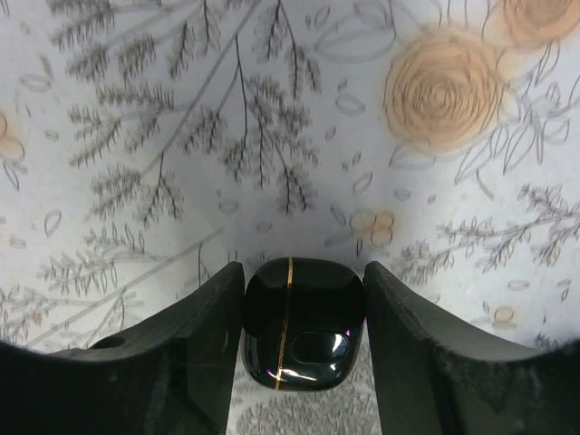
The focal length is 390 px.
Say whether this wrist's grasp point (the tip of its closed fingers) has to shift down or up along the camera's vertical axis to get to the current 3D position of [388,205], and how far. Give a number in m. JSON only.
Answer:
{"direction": "up", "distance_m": 0.024}

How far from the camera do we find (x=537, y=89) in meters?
0.13

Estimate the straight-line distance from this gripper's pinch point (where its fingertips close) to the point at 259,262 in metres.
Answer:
0.02

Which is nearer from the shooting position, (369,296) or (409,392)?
(409,392)

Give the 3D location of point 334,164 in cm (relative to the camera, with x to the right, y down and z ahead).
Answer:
(1.6, -1.9, 13.9)

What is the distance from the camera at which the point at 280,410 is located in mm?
178

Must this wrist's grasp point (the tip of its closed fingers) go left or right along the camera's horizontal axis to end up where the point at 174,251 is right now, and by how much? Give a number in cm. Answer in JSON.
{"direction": "left", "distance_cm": 5.0}

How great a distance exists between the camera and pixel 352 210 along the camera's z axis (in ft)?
0.47

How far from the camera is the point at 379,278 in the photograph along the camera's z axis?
0.12 metres

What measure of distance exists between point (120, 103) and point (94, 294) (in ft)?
0.26

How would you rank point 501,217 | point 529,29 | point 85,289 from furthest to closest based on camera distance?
point 85,289
point 501,217
point 529,29

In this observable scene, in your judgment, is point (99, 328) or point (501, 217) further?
point (99, 328)

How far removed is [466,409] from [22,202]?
162 mm

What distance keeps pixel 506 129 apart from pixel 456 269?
0.180 feet

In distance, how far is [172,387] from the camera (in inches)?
2.69

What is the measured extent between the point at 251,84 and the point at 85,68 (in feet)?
0.18

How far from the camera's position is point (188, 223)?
15.0cm

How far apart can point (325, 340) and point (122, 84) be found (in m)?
0.11

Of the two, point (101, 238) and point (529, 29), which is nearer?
point (529, 29)

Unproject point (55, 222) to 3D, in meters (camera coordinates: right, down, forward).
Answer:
(-0.089, 0.002, 0.153)

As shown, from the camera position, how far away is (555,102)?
127mm

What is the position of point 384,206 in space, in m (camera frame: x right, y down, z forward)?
(0.035, -0.004, 0.143)

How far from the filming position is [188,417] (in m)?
0.08

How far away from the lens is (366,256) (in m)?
0.15

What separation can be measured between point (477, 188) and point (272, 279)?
8.1 centimetres

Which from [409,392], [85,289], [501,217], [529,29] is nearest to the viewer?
[409,392]

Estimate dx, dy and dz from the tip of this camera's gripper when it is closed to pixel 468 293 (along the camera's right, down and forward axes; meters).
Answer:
(0.066, 0.010, 0.004)
